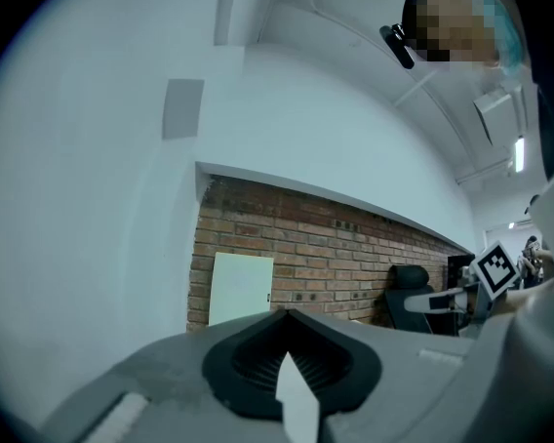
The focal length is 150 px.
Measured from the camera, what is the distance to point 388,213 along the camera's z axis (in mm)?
788

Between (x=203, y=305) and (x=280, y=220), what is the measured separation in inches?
20.76

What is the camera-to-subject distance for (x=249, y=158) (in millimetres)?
583

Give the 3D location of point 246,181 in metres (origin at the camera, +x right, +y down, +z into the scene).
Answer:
(-0.152, -0.198, 0.719)

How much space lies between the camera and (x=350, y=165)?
0.73 meters

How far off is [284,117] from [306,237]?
2.066ft

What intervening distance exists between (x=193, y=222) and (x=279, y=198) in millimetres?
420

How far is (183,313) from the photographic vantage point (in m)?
0.49

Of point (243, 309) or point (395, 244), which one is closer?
point (243, 309)

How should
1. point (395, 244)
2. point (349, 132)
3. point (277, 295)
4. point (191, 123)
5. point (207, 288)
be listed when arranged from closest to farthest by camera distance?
point (191, 123), point (207, 288), point (277, 295), point (349, 132), point (395, 244)

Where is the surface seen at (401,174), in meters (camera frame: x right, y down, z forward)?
(0.909, -0.370, 0.873)

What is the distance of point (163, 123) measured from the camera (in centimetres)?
42.9

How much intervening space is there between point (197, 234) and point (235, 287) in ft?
0.93

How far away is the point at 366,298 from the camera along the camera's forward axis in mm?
735

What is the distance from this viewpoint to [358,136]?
0.81 metres

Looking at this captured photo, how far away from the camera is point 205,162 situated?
0.54 meters

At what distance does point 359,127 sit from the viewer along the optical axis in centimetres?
84.3

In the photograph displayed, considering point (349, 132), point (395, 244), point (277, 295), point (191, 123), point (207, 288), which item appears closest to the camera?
point (191, 123)

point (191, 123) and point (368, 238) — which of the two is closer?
point (191, 123)

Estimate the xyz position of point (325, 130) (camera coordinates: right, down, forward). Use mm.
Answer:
(263, -513, 736)

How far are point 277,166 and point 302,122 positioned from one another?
0.34 m

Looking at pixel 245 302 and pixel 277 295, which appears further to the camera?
pixel 277 295

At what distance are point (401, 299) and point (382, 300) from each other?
12.7cm
